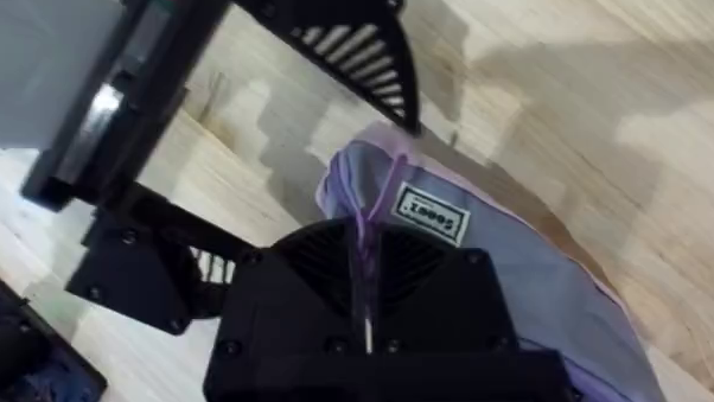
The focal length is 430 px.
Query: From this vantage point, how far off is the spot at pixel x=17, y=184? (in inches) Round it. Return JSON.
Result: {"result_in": 17}
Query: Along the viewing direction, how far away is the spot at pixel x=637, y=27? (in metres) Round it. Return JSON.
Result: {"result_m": 0.25}
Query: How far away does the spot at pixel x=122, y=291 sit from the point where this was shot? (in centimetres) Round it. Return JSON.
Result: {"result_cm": 19}
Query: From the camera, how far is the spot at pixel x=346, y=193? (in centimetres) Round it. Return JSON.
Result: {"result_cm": 22}
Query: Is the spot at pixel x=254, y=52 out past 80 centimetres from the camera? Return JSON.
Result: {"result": false}
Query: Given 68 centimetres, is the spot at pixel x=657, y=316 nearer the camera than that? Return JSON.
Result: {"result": true}
